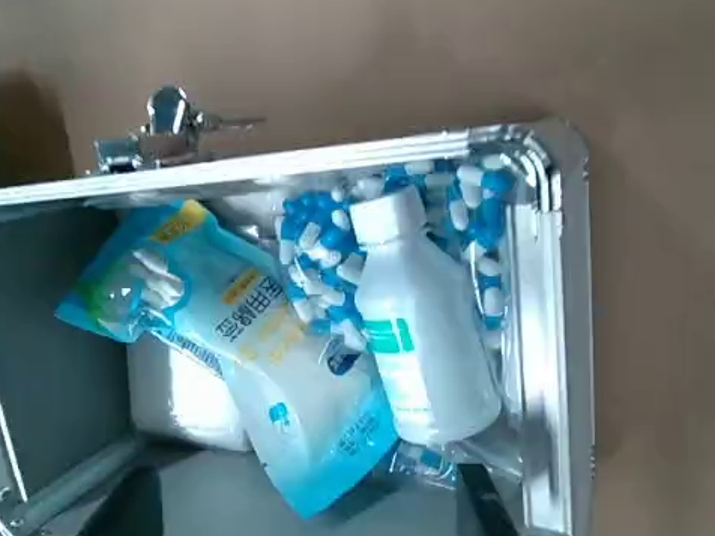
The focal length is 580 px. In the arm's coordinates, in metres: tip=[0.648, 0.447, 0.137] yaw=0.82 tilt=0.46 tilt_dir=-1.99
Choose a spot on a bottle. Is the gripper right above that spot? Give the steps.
Bottle: at (413, 296)
Going straight down, the gripper lands at: (409, 366)
Offset right in the image ≈ 0.001 m
Offset up in the image ≈ 0.027 m
Image right, in the arm's axes = (cos(yaw), sin(yaw)) = (cos(0.82), sin(0.82)) = (0.682, 0.731)
Image up, in the arm's axes = (-sin(yaw), cos(yaw)) = (-0.731, 0.682)
Move = offset right · image right + offset up · image up = 0.001 · (0.682, 0.731) + 0.027 · (-0.731, 0.682) = (-0.019, 0.019) m
New position = tip + move = (0.648, 0.447) + (-0.019, 0.019) = (0.629, 0.466) m
Length of the move = √((-0.019)² + 0.019²) = 0.027 m
Lined up (within 0.02 m)? 0.027 ≥ 0.02, so no
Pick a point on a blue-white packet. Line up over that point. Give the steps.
Blue-white packet: at (173, 277)
Going straight down, the gripper lands at: (409, 366)
Offset right in the image ≈ -0.113 m
Offset up in the image ≈ 0.023 m
Image right, in the arm's axes = (cos(yaw), sin(yaw)) = (cos(0.82), sin(0.82)) = (0.682, 0.731)
Image up, in the arm's axes = (-sin(yaw), cos(yaw)) = (-0.731, 0.682)
Move = offset right · image right + offset up · image up = -0.113 · (0.682, 0.731) + 0.023 · (-0.731, 0.682) = (-0.094, -0.067) m
New position = tip + move = (0.648, 0.447) + (-0.094, -0.067) = (0.554, 0.380) m
Length of the move = √((-0.094)² + (-0.067)²) = 0.115 m
Already lined up (within 0.02 m)? 0.115 ≥ 0.02, so no
